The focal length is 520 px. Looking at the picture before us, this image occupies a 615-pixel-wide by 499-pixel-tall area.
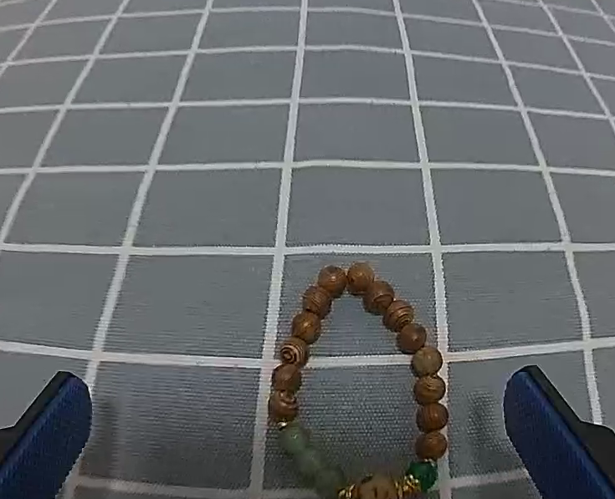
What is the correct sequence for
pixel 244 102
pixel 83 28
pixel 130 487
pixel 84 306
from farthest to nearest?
pixel 83 28 → pixel 244 102 → pixel 84 306 → pixel 130 487

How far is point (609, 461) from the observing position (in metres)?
0.07

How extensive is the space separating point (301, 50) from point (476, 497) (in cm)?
19.5

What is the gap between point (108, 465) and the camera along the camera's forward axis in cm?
12.3

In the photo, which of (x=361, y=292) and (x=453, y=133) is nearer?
(x=361, y=292)

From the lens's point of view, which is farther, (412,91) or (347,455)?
(412,91)

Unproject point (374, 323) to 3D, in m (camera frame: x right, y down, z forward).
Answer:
(0.020, 0.022, 0.148)

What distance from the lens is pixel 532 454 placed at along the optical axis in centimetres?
9.6

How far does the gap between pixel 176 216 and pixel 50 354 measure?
0.204ft

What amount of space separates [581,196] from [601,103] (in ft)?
0.24

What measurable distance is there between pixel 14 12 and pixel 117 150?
0.16 m

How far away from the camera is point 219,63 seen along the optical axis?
0.22 m

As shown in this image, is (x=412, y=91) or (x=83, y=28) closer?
(x=412, y=91)

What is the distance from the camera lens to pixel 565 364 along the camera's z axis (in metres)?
0.14

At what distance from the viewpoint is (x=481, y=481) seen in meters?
0.12

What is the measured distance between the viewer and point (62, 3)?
253 mm

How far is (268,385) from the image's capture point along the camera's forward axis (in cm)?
13.8

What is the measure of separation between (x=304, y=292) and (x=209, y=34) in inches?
5.83

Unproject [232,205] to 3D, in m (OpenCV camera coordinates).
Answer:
(-0.026, -0.015, 0.173)

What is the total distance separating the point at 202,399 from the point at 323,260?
0.187ft

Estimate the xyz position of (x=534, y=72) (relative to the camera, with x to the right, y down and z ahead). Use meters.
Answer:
(0.113, -0.088, 0.228)

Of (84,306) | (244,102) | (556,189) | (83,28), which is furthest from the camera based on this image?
(83,28)

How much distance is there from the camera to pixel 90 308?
0.15 metres
